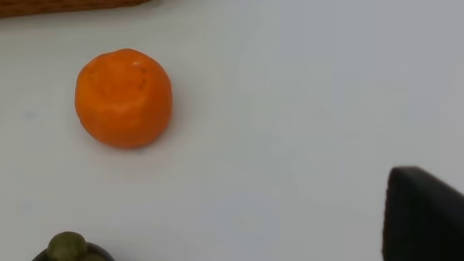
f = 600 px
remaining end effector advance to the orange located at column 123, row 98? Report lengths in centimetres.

27.3

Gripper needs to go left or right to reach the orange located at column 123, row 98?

left

